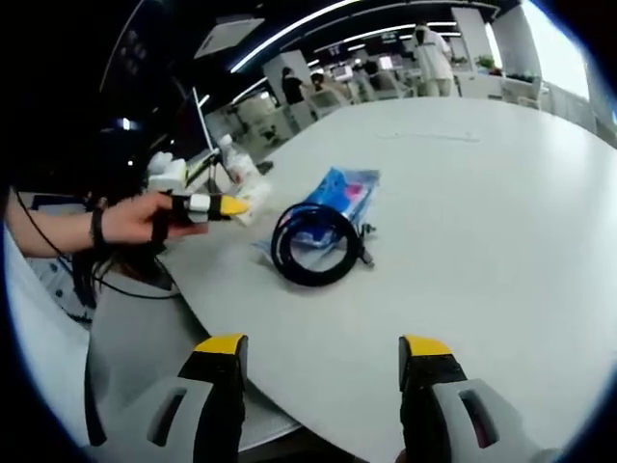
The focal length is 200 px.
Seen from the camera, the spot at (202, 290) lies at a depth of 12.6in.
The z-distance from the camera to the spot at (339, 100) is 91.7in.
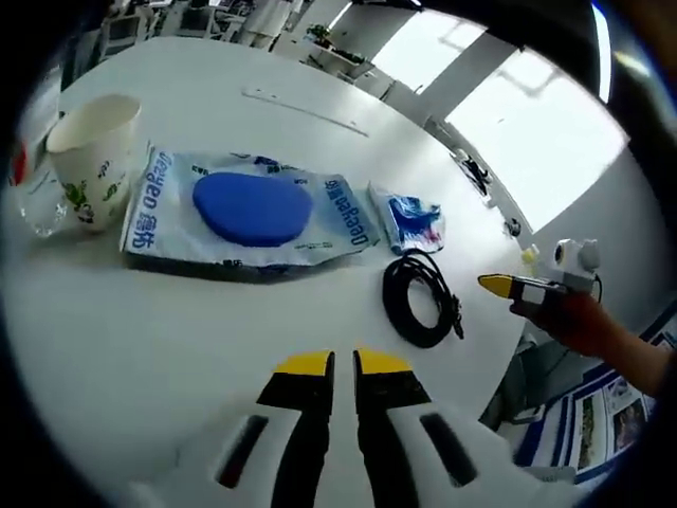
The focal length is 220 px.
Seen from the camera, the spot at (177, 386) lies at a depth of 3.3in.
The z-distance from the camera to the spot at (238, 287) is 5.6in.
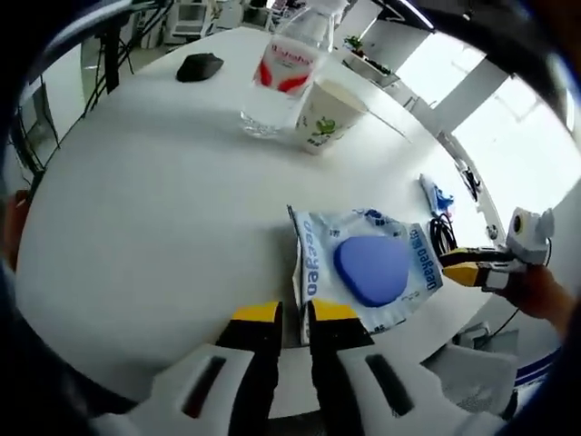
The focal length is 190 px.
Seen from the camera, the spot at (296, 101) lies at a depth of 6.5in.
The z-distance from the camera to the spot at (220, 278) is 4.8in.
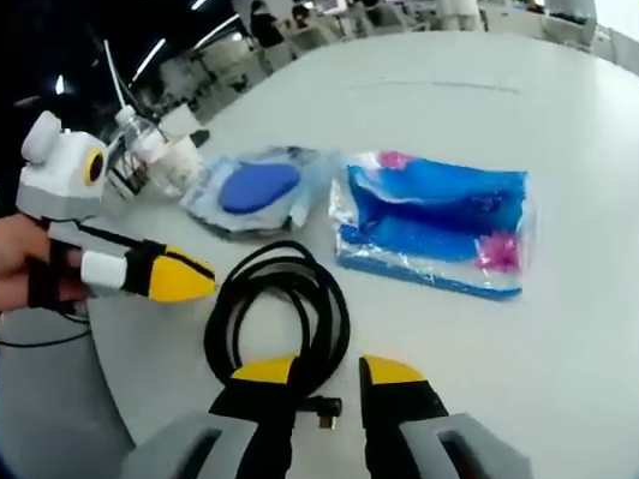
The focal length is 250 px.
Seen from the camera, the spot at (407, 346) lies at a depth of 4.9in.
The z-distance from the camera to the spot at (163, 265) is 5.7in.
